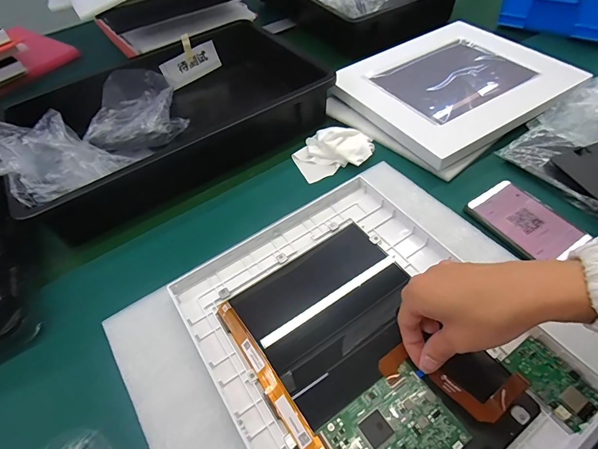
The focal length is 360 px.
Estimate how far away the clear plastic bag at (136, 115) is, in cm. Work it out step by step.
Opposite edges: (90, 123), (189, 122)
Real size: about 14.6 cm
Size in pixels = sqrt((189 - 90)^2 + (123 - 122)^2) = 99 px
Distance = focal length * real size / size in pixels = 360 * 14.6 / 99 = 53.1 cm
